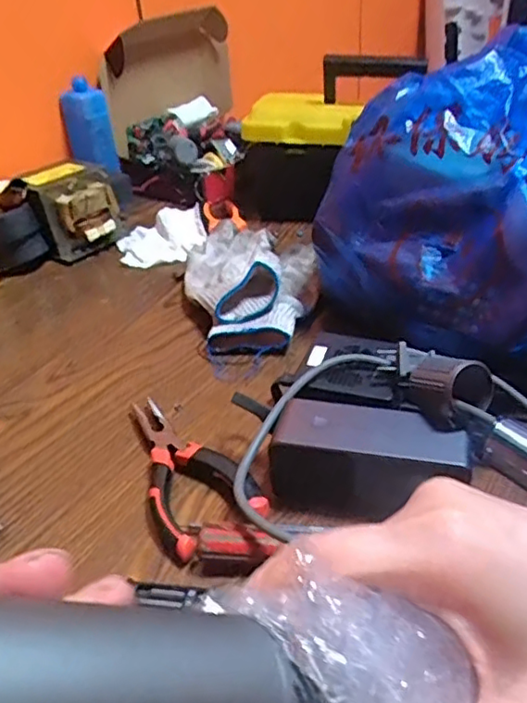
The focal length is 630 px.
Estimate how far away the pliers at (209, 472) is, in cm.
44.5
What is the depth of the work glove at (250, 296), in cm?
64.3
